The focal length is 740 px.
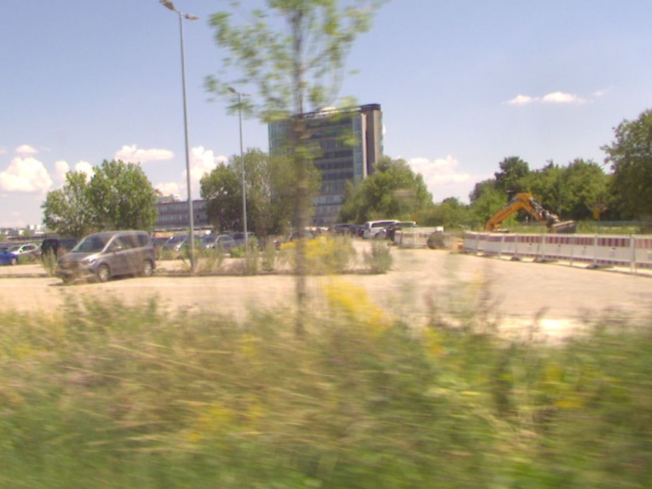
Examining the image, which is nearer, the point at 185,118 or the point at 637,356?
the point at 637,356

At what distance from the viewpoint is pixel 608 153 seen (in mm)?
47895

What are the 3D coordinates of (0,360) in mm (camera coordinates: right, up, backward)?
(-2824, -970, -6115)

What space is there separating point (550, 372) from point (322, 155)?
2.29 m

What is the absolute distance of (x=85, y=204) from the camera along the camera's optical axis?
7157cm

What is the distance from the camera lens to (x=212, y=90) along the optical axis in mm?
5825

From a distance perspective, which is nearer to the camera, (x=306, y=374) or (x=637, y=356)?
(x=637, y=356)

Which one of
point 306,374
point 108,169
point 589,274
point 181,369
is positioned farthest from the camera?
point 108,169

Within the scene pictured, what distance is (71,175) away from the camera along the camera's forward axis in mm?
74054

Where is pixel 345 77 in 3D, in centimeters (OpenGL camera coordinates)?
(13, 121, -570)

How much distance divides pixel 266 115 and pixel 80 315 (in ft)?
10.9

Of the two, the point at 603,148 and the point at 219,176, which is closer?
the point at 603,148

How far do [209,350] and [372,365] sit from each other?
3.52ft

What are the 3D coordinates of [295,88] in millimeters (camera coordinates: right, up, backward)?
(-271, 1237, -6184)

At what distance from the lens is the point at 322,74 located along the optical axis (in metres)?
5.92

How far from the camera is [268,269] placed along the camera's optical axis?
93.6ft

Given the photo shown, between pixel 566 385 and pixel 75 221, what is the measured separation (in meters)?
72.8

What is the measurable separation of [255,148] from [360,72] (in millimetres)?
61762

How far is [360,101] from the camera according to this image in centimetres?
606

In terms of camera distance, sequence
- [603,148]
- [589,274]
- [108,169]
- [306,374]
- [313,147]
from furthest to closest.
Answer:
[108,169], [603,148], [589,274], [313,147], [306,374]

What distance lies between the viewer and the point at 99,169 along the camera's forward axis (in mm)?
70686

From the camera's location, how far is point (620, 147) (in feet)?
148

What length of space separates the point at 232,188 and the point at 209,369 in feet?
202
